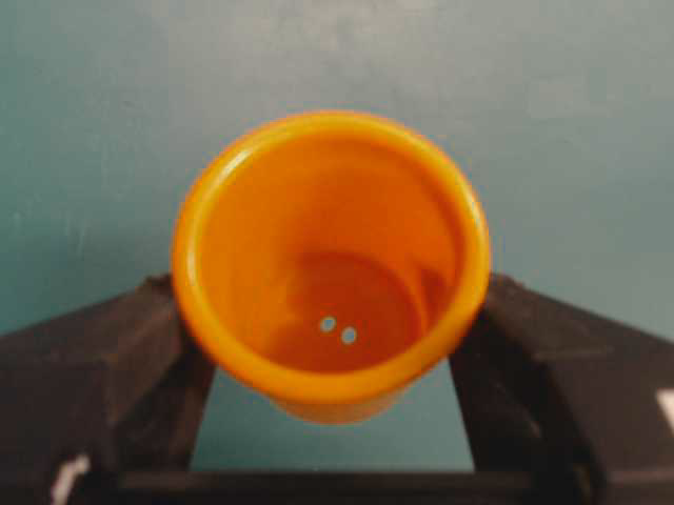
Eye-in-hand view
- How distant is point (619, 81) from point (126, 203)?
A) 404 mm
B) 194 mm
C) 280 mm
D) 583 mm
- B
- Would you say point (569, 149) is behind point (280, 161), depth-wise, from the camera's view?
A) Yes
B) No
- A
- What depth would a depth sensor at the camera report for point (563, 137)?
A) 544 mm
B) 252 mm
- B
